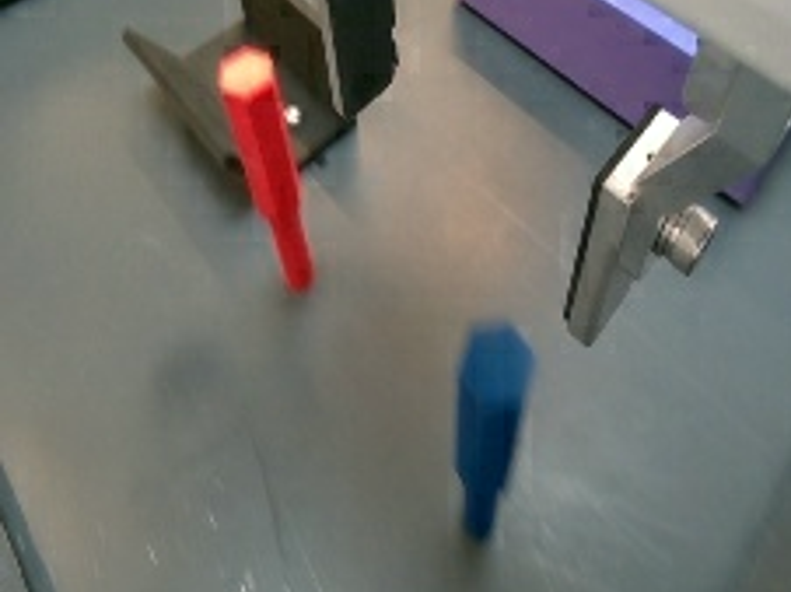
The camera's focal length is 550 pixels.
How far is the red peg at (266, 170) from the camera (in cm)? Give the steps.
Actual span: about 1.9 cm
Edge pixels: (249, 176), (293, 163)
Span in pixels = sqrt((293 - 249)^2 + (176 - 163)^2) = 46 px
Distance = focal length * actual span / span in pixels = 550 * 1.9 / 46 = 22.7 cm
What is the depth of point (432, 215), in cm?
31.5
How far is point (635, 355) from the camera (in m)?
0.27
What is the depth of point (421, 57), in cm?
38.0
